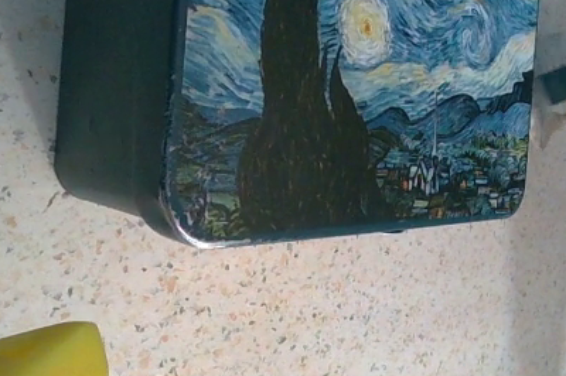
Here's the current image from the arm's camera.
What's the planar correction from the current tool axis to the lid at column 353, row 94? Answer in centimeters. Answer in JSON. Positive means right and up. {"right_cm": 0.3, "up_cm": 1.5}
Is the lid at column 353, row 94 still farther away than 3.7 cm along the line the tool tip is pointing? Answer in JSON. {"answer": true}
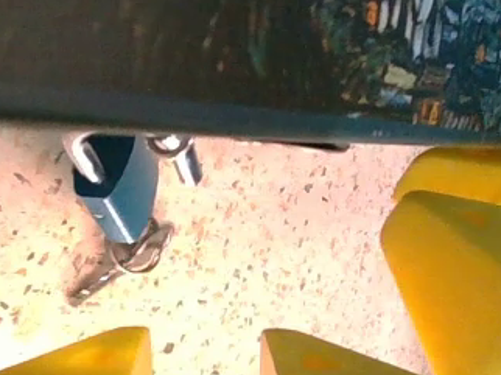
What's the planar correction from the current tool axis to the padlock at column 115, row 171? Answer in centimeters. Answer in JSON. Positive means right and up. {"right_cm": -1.7, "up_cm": 1.4}
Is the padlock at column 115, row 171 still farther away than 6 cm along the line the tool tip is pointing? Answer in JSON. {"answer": false}
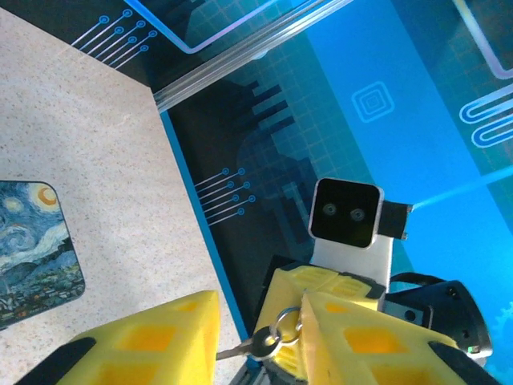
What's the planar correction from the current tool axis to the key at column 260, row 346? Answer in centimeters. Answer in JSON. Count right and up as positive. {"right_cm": 0.0, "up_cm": -5.2}
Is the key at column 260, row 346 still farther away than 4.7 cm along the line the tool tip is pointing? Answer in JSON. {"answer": false}
